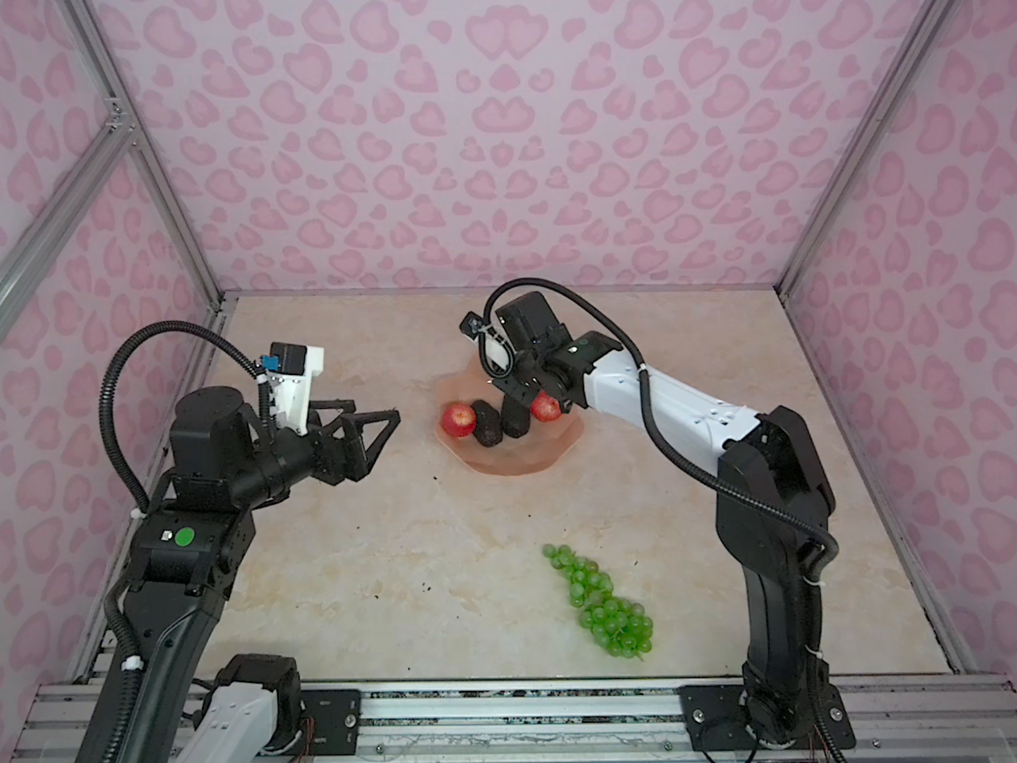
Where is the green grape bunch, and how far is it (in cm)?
(623, 627), 78.6 cm
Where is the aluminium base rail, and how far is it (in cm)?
(999, 733), 73.7 cm
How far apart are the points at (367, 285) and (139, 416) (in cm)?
48.9
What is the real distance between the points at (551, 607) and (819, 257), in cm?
84.2
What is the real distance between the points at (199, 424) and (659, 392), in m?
0.43
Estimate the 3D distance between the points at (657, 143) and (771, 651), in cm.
77.0
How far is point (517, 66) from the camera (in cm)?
93.0
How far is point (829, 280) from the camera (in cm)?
113.8
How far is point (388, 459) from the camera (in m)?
1.00
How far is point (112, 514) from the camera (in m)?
0.96
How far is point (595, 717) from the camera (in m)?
0.76
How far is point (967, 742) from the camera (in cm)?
73.3
